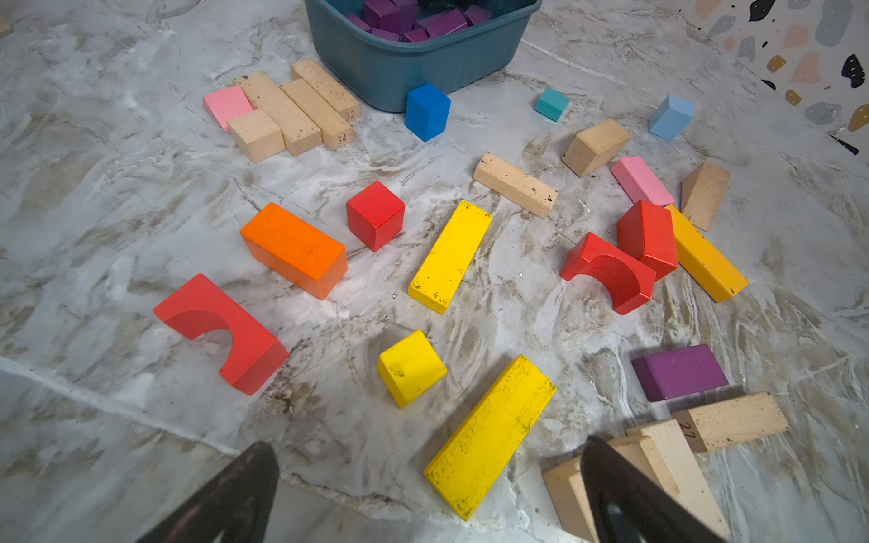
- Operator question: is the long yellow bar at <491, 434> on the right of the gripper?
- yes
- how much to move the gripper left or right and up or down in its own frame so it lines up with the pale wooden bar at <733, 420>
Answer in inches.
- right: 7.9 in and down: 3.2 in
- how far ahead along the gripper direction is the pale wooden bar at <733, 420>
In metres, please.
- 0.078 m
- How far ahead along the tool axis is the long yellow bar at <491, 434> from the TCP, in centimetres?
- 5.2 cm
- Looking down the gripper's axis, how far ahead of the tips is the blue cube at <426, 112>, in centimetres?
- 23.3 cm
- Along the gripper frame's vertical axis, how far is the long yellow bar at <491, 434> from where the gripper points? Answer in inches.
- down: 2.3 in
